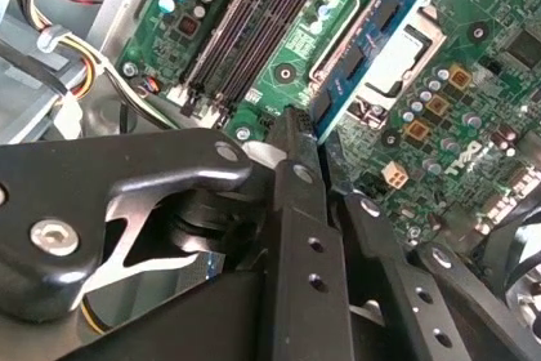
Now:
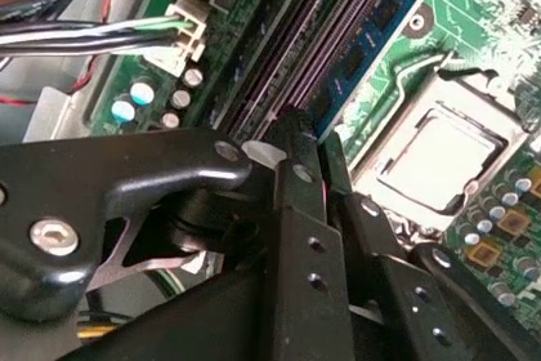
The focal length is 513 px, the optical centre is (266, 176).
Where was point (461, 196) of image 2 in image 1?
[400, 83]
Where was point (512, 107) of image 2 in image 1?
[434, 16]
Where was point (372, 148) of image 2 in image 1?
[337, 43]
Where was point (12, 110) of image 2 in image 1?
[83, 8]
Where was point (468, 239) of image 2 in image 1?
[405, 116]
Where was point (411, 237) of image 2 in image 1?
[364, 115]
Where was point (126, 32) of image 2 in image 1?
out of view
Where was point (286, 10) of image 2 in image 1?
out of view
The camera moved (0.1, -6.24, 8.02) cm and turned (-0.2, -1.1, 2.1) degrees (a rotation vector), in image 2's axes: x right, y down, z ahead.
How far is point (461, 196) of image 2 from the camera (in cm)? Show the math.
In image 1: (400, 83)
Lens distortion: small
Corrected for the turn = (400, 83) rotated by (0.2, 1.1, -2.1) degrees = (407, 76)
Parallax in y = 76 - 196 = -120 px
Pixels from centre = 76 - 176 = -100 px
Depth = (focal length * move down - pixels from centre * move ahead) / parallax = (513 * (-6.24) - (-100) * 8.02) / (-120) = (-3201.12 - (-802)) / (-120) = -2399.12 / (-120) = 20.0 cm
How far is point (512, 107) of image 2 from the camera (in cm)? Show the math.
In image 1: (434, 16)
Lens distortion: small
Corrected for the turn = (434, 16) rotated by (0.2, 1.1, -2.1) degrees = (439, 7)
Parallax in y = 7 - 107 = -100 px
Pixels from centre = 7 - 176 = -169 px
Depth = (focal length * move down - pixels from centre * move ahead) / parallax = (513 * (-6.24) - (-169) * 8.02) / (-100) = (-3201.12 - (-1355.38)) / (-100) = -1845.74 / (-100) = 18.5 cm
